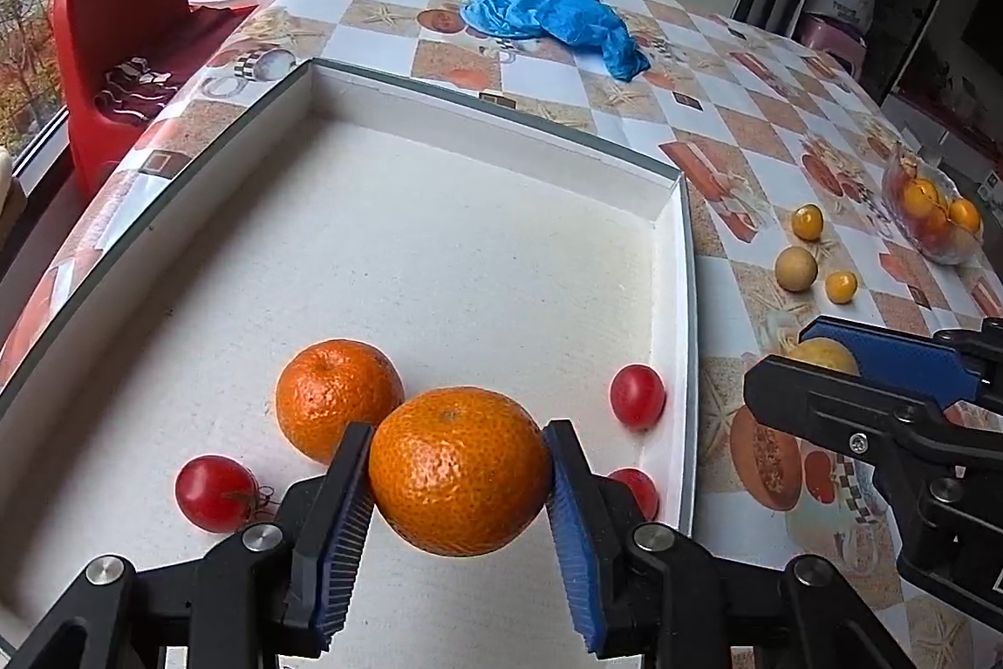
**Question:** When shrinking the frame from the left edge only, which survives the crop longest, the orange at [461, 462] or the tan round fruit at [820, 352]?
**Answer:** the tan round fruit

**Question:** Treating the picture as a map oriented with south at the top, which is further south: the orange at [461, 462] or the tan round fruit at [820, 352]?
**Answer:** the tan round fruit

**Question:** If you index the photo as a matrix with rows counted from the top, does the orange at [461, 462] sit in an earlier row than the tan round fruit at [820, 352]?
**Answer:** no

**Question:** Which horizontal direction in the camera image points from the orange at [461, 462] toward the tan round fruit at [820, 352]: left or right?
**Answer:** right

